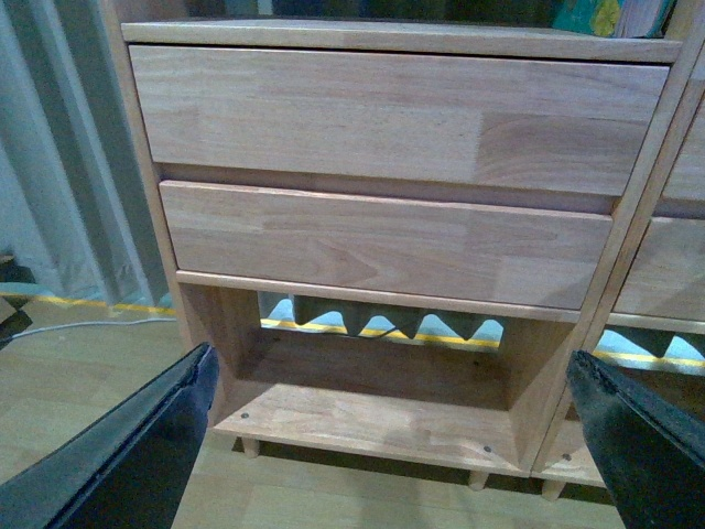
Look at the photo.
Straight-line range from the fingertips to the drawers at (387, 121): 403 millimeters.
